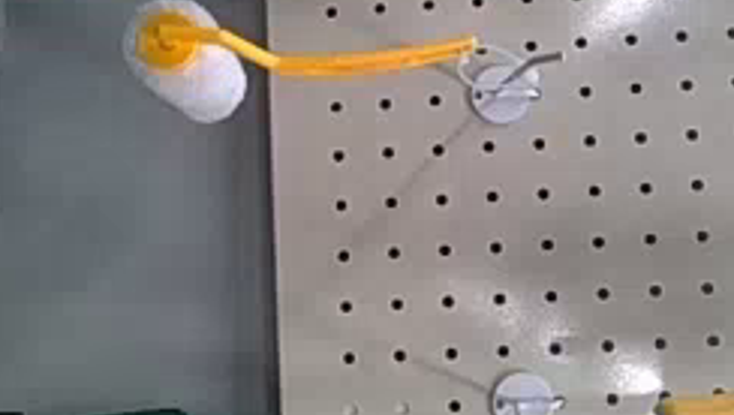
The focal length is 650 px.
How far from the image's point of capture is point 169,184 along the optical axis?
411 mm

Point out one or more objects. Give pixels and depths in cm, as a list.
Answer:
- roller [230, 61]: 31.5 cm

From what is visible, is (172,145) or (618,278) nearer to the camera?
(618,278)

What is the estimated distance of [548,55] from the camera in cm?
35.9

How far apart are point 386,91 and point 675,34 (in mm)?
170

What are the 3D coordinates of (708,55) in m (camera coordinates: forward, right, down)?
(0.376, 0.196, -0.088)

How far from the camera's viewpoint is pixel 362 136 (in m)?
0.380

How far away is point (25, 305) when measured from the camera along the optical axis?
0.408m

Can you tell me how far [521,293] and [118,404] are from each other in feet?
0.833

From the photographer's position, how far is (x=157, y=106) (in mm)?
414

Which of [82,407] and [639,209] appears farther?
[82,407]

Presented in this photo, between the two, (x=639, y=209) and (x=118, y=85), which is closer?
(x=639, y=209)

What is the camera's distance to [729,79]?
37.6 cm

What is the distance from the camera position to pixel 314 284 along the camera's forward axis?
0.376 m

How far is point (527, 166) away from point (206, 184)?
0.197 meters

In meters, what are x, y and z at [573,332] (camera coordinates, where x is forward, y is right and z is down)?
(0.371, 0.115, 0.070)

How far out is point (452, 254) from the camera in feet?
1.231

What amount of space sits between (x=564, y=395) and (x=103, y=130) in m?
0.322
